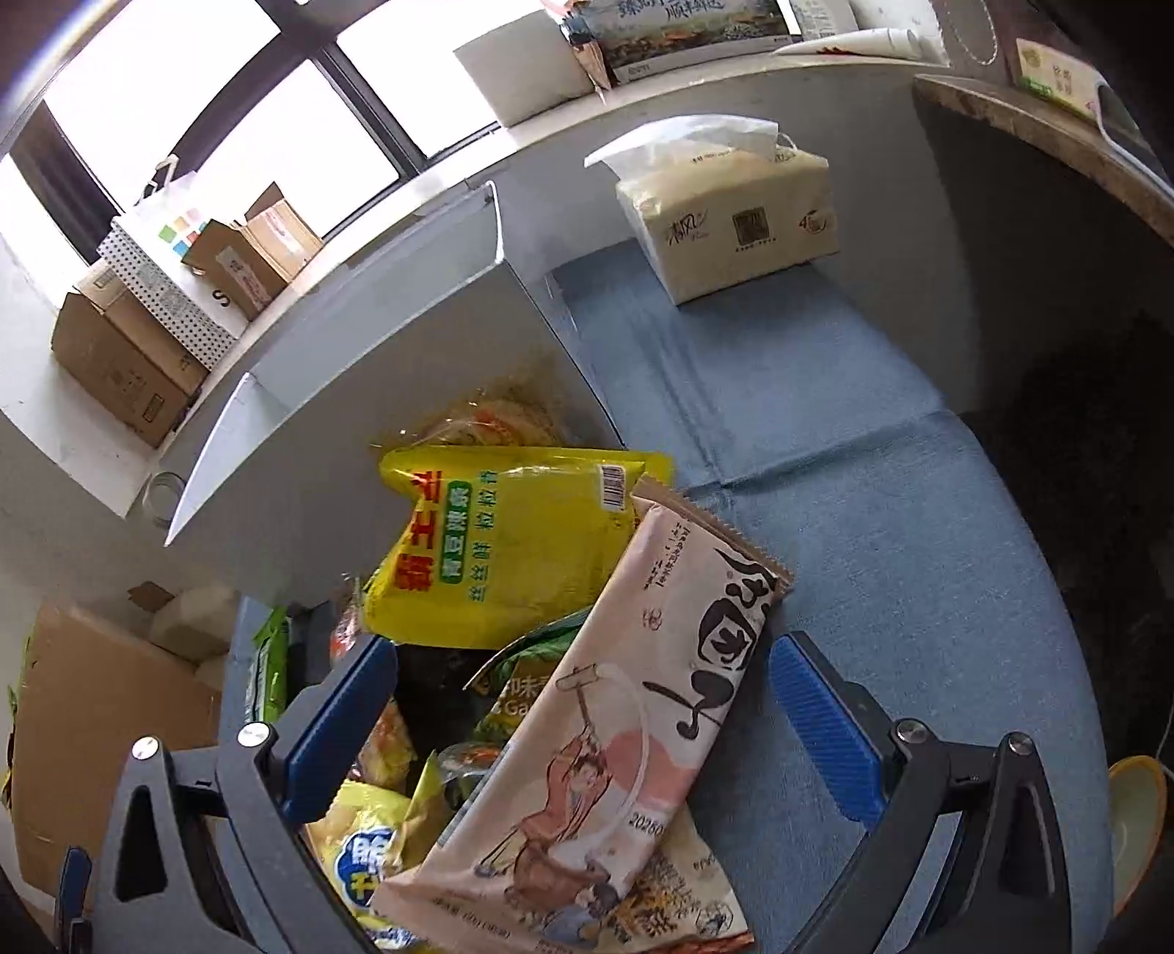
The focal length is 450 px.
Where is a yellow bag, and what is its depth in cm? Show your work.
Location: (515, 538)
Edges: (513, 638), (522, 446)
Size in pixels = √((522 - 513)² + (638 - 446)²) = 192 px
Physical size ≈ 7.6 cm
Depth = focal length · physical size / size in pixels = 450 · 7.6 / 192 = 17.8 cm
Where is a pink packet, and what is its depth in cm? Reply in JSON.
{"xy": [540, 856], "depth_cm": 10.2}
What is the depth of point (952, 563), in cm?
13.1
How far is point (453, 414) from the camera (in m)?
0.183
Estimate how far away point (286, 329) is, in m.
0.384
